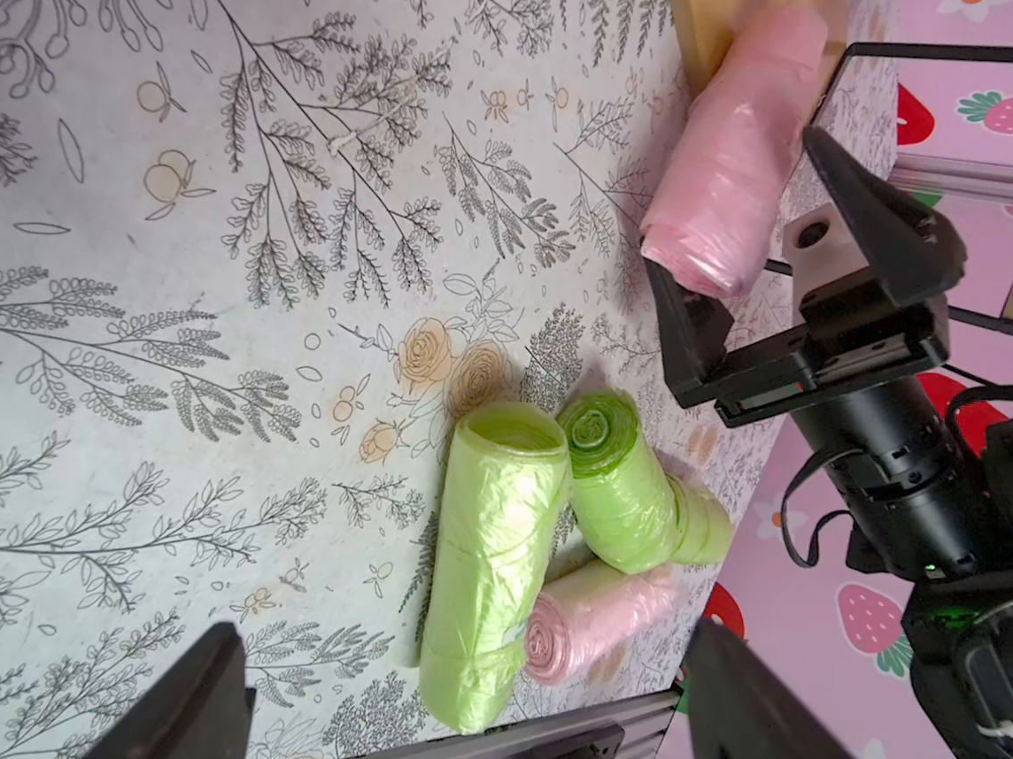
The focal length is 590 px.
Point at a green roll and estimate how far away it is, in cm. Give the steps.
Pixel: (507, 470)
Opposite edges: (435, 558), (543, 576)
Span in pixels = sqrt((543 - 435)^2 + (576 - 558)^2) = 109 px
Real span: about 4.9 cm
Depth = focal length * real span / span in pixels = 590 * 4.9 / 109 = 26.5 cm
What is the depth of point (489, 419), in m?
0.271
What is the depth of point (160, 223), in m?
0.159
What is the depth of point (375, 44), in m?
0.189
